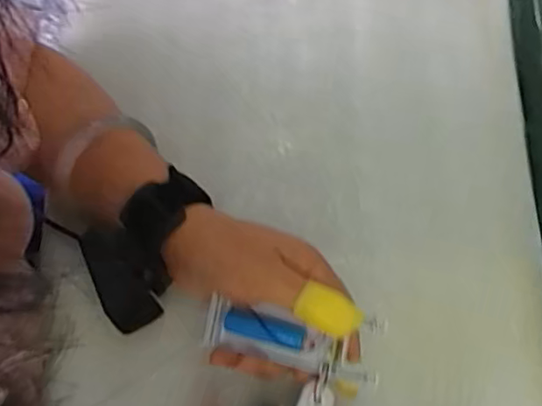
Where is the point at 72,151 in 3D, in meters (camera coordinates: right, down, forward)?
(-0.130, -0.034, 0.363)

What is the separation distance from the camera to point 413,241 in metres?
0.39

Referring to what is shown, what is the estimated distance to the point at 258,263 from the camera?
0.31 metres

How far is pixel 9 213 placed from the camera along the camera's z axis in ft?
1.31

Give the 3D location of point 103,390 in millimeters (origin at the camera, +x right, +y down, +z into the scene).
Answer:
(-110, 123, 363)

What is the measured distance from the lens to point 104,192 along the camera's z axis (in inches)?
14.16

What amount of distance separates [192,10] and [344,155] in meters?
0.17

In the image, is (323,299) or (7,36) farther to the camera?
(7,36)

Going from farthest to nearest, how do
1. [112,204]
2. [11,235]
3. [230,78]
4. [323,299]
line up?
[230,78]
[11,235]
[112,204]
[323,299]

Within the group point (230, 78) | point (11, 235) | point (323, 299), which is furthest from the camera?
point (230, 78)

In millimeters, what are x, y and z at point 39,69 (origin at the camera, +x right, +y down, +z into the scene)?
(-166, -96, 399)

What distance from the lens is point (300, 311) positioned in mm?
298

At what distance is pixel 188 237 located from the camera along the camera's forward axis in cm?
31.7

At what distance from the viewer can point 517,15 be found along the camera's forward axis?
17.98 inches

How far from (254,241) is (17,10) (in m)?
0.26

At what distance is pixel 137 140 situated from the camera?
36.1 centimetres

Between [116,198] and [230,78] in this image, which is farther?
[230,78]

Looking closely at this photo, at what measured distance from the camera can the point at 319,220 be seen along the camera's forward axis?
15.94 inches

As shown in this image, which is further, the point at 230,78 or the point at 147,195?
the point at 230,78

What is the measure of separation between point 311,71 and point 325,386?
24.5cm

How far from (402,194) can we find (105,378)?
0.24 m

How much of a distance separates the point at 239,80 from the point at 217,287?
192 millimetres

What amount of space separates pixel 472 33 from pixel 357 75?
10.0cm
